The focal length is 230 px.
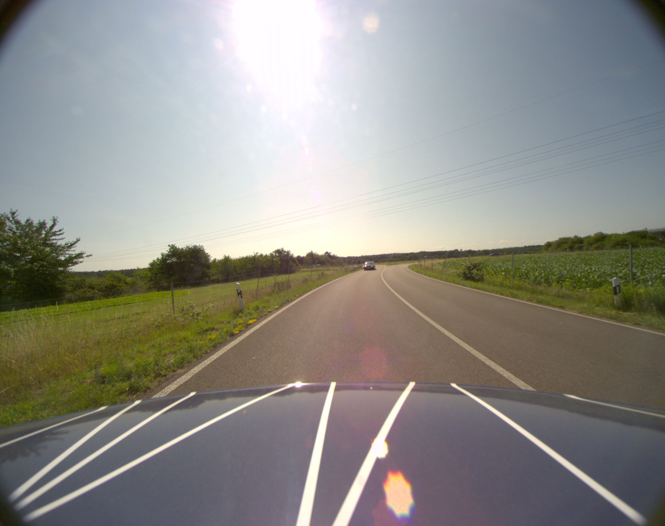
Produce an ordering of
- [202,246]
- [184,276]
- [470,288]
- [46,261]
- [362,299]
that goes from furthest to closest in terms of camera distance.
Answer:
[202,246] → [184,276] → [46,261] → [470,288] → [362,299]

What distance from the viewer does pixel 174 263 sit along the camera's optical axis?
37.7m

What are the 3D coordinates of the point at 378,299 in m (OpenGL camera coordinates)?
(1.95, -1.48, -10.27)

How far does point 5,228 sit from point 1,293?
6949 mm

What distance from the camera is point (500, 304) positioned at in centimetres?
866

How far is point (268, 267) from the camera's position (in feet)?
189

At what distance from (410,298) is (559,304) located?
5046mm

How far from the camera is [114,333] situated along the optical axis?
426 inches

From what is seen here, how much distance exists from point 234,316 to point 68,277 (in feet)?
94.9

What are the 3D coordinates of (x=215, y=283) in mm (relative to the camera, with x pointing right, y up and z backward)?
(-21149, -3285, -41853)

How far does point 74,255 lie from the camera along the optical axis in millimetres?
24644

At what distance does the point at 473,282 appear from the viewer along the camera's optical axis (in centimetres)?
1532

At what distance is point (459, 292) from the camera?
11.8 metres

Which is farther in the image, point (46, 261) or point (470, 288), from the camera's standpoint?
point (46, 261)

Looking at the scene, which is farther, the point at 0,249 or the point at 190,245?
the point at 190,245

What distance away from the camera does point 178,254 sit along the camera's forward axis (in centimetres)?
3943

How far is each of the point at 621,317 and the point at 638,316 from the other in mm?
301

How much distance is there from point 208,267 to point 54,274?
19.3 meters

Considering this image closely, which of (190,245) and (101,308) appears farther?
(190,245)

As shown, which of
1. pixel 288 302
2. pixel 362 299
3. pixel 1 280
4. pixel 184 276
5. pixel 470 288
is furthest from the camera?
pixel 184 276

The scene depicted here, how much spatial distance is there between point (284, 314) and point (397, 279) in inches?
569

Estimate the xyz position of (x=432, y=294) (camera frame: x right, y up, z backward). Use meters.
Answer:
(4.74, -1.41, -11.20)

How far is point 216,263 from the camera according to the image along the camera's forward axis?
46427 mm
